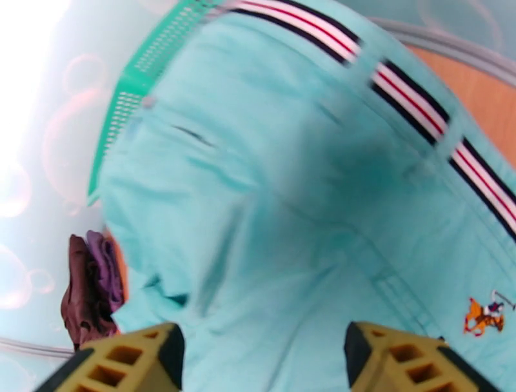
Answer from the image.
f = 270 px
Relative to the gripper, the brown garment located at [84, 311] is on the left.
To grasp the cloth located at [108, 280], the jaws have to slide left.
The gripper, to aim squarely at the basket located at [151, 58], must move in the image up.
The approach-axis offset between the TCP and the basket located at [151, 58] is 375 mm.
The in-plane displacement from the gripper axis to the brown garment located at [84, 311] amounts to 298 mm to the left and 229 mm down.
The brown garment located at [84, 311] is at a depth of 339 mm.
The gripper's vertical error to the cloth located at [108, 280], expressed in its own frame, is 234 mm down.
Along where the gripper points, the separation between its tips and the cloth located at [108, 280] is 250 mm.
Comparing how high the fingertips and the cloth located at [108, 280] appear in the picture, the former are lower.
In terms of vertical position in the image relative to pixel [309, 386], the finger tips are further up.
